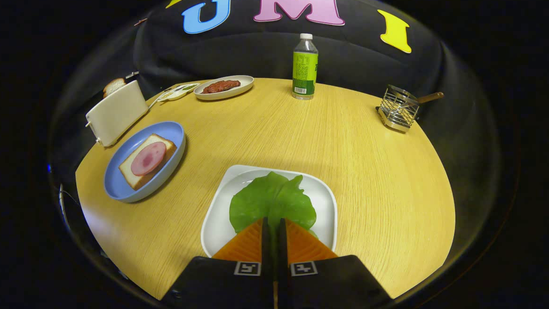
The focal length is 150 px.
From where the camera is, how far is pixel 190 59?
1.889ft

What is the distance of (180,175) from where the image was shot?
0.210 metres

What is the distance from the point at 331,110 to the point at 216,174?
0.309m

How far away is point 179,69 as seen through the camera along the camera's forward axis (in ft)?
2.082

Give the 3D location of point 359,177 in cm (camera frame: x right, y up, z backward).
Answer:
(12.5, -3.8, -20.2)

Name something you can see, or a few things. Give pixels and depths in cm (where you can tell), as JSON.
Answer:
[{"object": "blue plate", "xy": [116, 188]}, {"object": "slice", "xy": [114, 85]}, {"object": "white square tray", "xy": [218, 222], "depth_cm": 15.2}, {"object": "leafy greens", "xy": [272, 203]}, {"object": "toaster", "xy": [115, 113]}]

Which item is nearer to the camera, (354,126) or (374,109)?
(354,126)

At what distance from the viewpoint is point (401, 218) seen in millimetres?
144

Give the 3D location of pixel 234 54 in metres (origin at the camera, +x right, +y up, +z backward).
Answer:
(-0.178, 0.518, -0.537)

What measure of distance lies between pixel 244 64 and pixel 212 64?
7.05 inches

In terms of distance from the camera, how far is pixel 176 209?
16.7 centimetres

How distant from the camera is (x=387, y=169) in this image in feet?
0.692

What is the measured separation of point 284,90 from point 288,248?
47.7 centimetres

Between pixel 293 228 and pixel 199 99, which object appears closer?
pixel 293 228

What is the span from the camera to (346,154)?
0.785 ft

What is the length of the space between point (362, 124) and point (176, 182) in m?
0.395

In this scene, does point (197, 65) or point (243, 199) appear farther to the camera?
point (197, 65)

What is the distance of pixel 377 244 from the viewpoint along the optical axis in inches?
4.90
